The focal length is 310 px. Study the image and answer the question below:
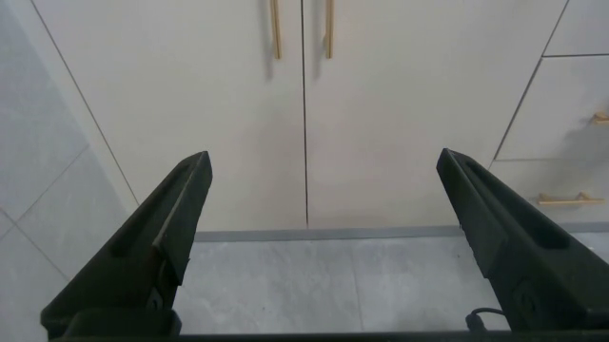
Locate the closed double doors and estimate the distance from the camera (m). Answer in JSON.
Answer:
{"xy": [304, 104], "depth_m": 0.576}

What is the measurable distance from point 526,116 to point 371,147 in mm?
302

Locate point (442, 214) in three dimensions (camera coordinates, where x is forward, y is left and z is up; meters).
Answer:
(0.778, -0.348, -0.094)

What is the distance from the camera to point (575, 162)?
0.68 m

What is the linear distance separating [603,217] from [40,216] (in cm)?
125.3

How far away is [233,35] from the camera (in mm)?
495

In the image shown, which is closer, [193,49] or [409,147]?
[193,49]

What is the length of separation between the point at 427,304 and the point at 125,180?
2.522ft

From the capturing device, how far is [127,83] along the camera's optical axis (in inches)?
21.45

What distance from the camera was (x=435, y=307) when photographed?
757mm

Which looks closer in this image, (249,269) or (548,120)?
(548,120)

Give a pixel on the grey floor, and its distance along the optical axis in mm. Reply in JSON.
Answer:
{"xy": [314, 275], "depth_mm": 821}

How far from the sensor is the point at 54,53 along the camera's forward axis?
1.678 ft

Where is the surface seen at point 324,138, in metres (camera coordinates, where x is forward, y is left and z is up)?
(0.627, -0.042, 0.077)

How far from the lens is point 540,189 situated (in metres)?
0.72

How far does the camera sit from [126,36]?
49.4cm

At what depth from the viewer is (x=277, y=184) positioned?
706 millimetres

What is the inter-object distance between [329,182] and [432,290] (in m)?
0.40

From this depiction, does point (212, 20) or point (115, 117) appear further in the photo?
point (115, 117)
